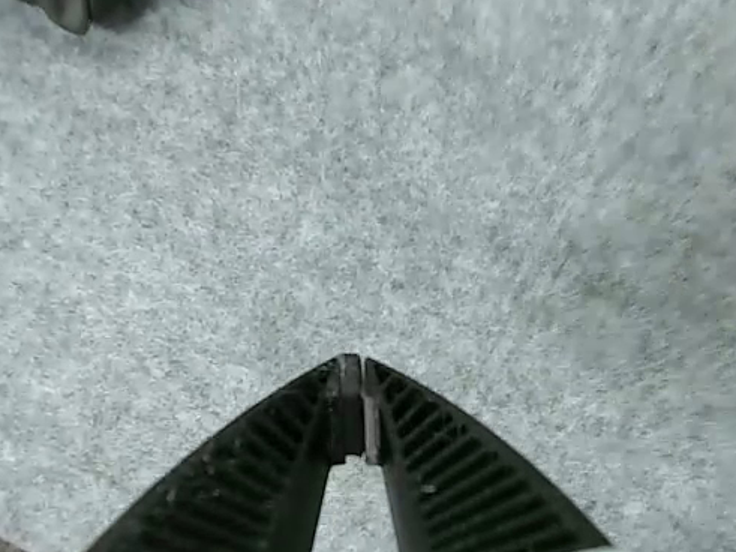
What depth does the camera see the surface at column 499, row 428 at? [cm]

23.2cm or so.

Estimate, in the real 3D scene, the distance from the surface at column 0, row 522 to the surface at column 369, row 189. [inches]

My estimate is 7.8in.

